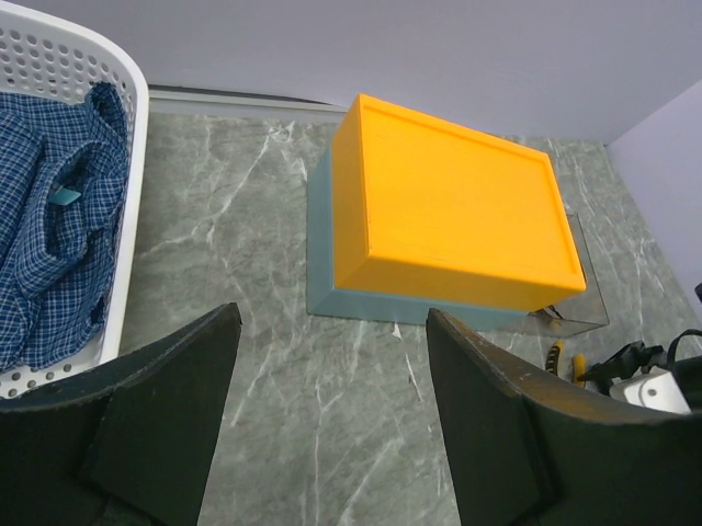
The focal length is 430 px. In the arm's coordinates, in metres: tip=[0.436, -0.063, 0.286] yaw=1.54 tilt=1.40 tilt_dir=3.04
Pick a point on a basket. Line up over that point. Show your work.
Basket: pixel (52, 57)
Spot straight below the gripper: (221, 425)
Offset right in the image ~ -0.203 m
Offset up in the image ~ 0.284 m
Image right, in the arm's axes = (cos(yaw), sin(yaw)) = (cos(1.54), sin(1.54)) = (0.031, 1.000)
Image up, in the arm's axes = (-sin(yaw), cos(yaw)) = (-1.000, 0.031)
Move = offset right * image right + offset up * image up = -0.203 * (0.031, 1.000) + 0.284 * (-1.000, 0.031) = (-0.290, -0.194) m
Target = tip + move = (0.436, -0.063) + (-0.290, -0.194) = (0.146, -0.257) m
Length of the move = sqrt((-0.290)**2 + (-0.194)**2) = 0.349 m
Lined up to begin with (within 0.02 m)? 0.349 >= 0.02, so no
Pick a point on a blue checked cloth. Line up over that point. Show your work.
Blue checked cloth: pixel (47, 249)
Spot straight below the gripper: (221, 425)
Offset right in the image ~ -0.149 m
Offset up in the image ~ 0.099 m
Image right, in the arm's axes = (cos(yaw), sin(yaw)) = (cos(1.54), sin(1.54)) = (0.031, 1.000)
Image up, in the arm's axes = (-sin(yaw), cos(yaw)) = (-1.000, 0.031)
Move = offset right * image right + offset up * image up = -0.149 * (0.031, 1.000) + 0.099 * (-1.000, 0.031) = (-0.104, -0.146) m
Target = tip + move = (0.436, -0.063) + (-0.104, -0.146) = (0.332, -0.209) m
Length of the move = sqrt((-0.104)**2 + (-0.146)**2) = 0.179 m
Lined up to begin with (within 0.02 m)? 0.179 >= 0.02, so no
